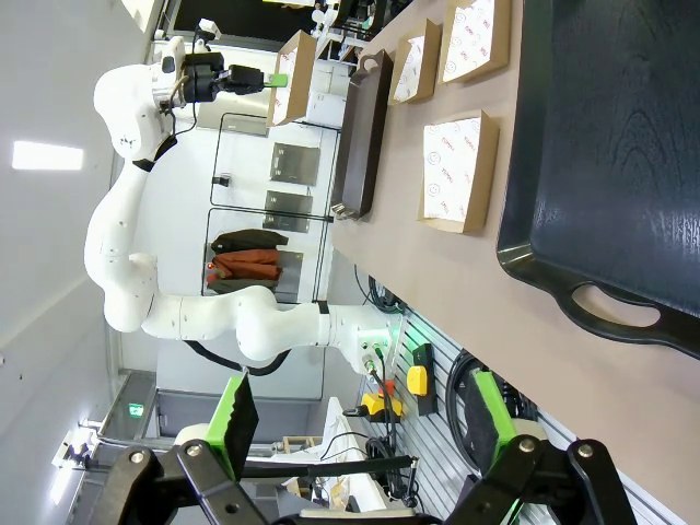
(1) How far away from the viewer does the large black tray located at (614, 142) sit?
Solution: Looks like 0.26 meters.
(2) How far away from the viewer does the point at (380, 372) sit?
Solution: Looks like 0.98 meters.
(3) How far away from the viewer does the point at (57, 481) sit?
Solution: Looks like 2.20 meters.
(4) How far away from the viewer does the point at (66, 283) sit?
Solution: Looks like 2.64 meters.
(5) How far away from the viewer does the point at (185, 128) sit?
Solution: Looks like 3.86 meters.
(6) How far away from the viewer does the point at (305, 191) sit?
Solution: Looks like 4.34 meters.
